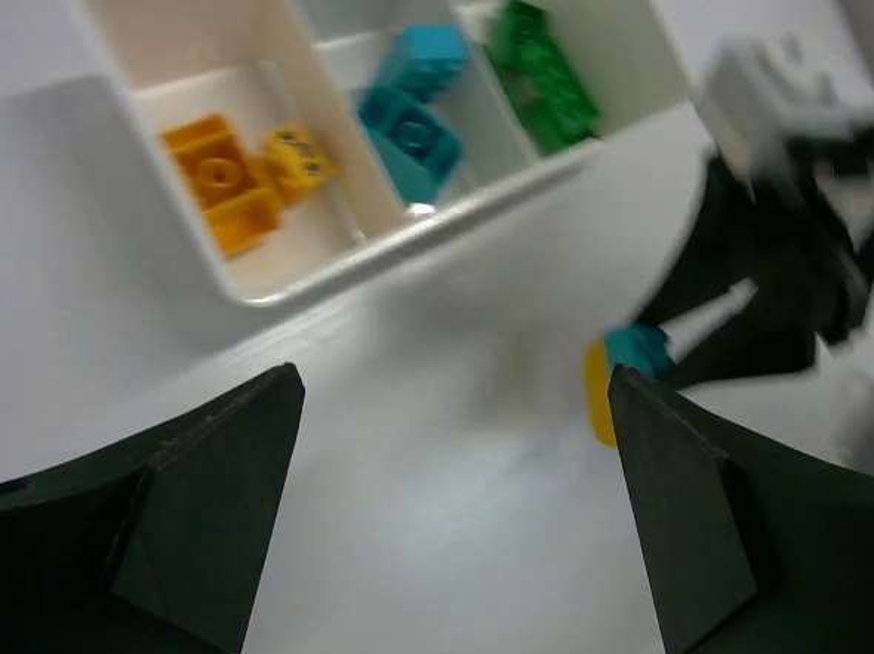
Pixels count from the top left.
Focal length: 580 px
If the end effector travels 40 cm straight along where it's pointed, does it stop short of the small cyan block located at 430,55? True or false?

false

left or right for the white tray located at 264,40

Confirmed: left.

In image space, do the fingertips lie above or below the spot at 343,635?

The fingertips appear above the spot at 343,635 in the picture.

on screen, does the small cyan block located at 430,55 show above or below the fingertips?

In the camera image, the small cyan block located at 430,55 is above the fingertips.

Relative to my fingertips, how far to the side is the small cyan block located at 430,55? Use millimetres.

For the small cyan block located at 430,55: 17 mm to the left.

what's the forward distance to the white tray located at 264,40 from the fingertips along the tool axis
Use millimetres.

222 mm forward.

